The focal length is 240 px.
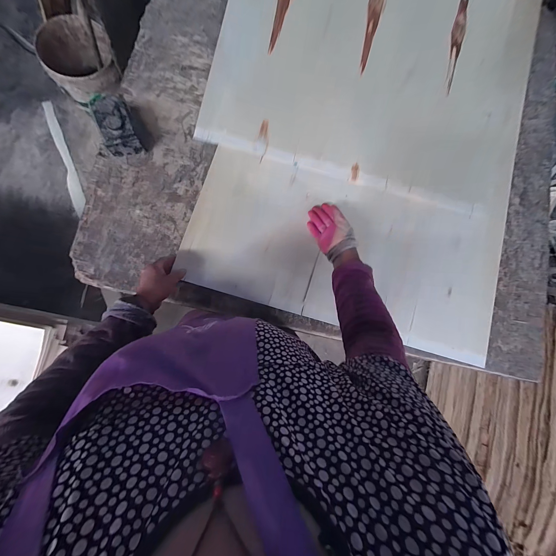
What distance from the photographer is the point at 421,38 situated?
69.5 cm

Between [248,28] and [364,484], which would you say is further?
[248,28]

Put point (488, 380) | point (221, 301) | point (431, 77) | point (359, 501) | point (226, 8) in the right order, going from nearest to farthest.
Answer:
point (359, 501), point (221, 301), point (226, 8), point (431, 77), point (488, 380)

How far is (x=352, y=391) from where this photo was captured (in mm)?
247

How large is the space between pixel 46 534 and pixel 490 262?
0.95 meters

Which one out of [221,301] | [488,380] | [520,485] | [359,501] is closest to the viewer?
[359,501]

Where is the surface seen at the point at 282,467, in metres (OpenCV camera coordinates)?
(0.003, 0.135, 0.169)

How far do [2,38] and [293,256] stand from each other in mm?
2229

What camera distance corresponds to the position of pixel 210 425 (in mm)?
200

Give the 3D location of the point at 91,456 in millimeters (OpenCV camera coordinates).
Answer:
(-137, 131, 175)

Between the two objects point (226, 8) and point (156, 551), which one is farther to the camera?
point (226, 8)

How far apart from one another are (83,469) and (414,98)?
3.261 feet

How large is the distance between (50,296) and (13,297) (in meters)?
0.14

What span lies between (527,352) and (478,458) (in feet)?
2.51

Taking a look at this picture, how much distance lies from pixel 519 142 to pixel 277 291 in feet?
2.93

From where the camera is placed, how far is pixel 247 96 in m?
0.62

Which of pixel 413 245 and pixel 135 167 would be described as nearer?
pixel 135 167

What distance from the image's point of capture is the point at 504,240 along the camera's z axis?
2.335 feet

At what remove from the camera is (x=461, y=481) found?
0.546 ft

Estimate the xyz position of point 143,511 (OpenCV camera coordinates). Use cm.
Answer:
(-8.6, 14.8, 15.1)

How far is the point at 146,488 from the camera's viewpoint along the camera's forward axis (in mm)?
161

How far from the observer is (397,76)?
68.4 centimetres

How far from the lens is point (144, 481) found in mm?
163
